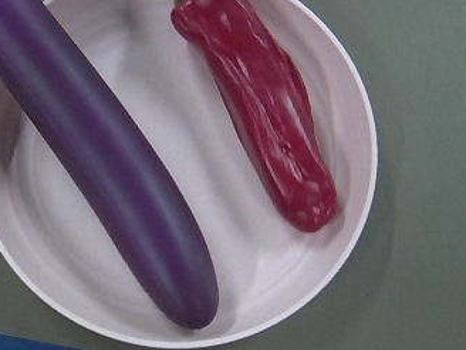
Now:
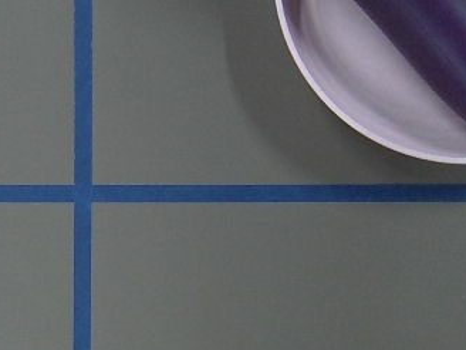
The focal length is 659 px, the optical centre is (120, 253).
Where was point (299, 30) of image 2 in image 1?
[5, 171]
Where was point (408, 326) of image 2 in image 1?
out of view
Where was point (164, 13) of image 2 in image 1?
out of view
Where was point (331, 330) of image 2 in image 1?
out of view
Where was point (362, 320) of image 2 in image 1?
out of view
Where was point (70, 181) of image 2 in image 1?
out of view
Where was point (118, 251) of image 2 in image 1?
out of view
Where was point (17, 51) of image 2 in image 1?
out of view
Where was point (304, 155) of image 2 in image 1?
out of view
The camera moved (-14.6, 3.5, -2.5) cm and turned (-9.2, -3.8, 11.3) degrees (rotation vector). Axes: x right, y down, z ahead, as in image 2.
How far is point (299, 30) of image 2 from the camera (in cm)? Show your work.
Same point in image 1: (5, 171)
Lens distortion: small
With the camera's turn undone = (5, 171) rotated by (9.2, 3.8, -11.3) degrees = (22, 83)
Parallax in x = 22 - 299 = -277 px
Pixels from centre = 22 - 120 = -98 px
Depth = (focal length × move right - pixels from centre × move ahead) / parallax = (659 × (-14.6) - (-98) × (-2.5)) / (-277) = (-9621.4 - 245) / (-277) = -9866.4 / (-277) = 35.6 cm
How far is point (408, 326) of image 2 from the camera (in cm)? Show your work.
Same point in image 1: out of view, so can't triangulate
Depth by eye ≈ 37.3 cm
